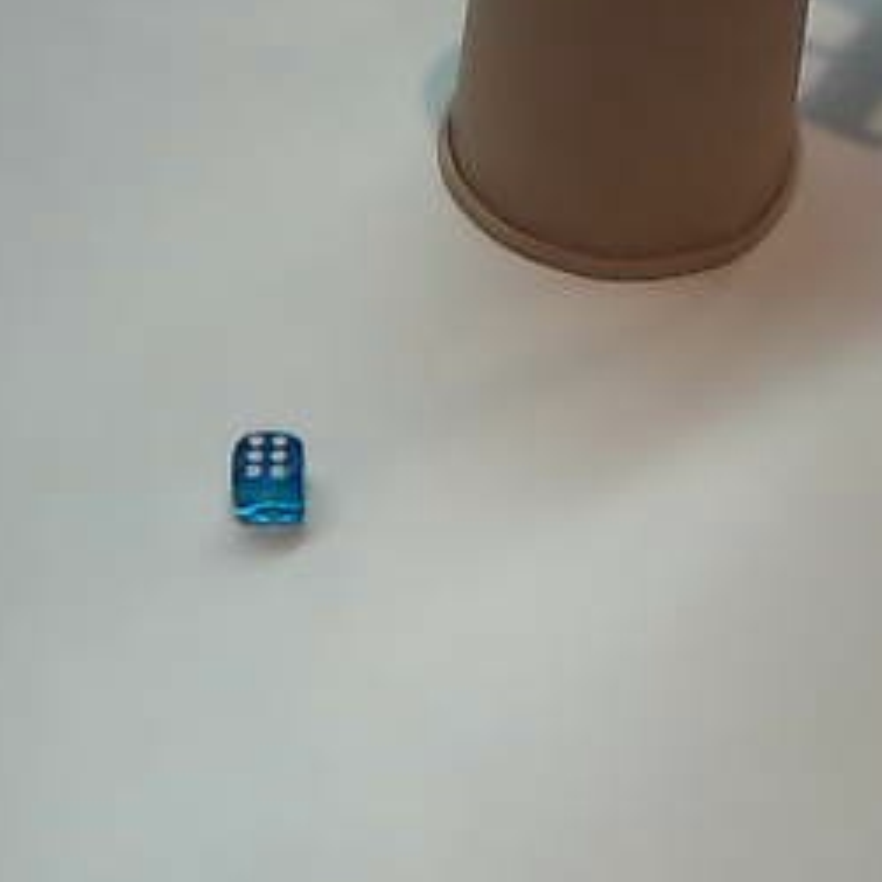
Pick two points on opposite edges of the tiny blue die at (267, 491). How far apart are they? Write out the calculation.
Actual span ≈ 1.6 cm
Opposite edges: (267, 432), (267, 526)
Span in the image = 526 - 432 = 94 px
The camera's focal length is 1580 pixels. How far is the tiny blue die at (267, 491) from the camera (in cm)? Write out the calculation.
Distance = focal length · actual span / span in the image = 1580 · 1.6 / 94 = 26.9 cm
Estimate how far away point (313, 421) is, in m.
0.28
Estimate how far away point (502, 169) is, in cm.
30.2
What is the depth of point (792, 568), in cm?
26.8
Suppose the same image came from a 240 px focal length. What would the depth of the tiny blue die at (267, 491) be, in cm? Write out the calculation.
Distance = focal length · actual span / span in the image = 240 · 1.6 / 94 = 4.1 cm
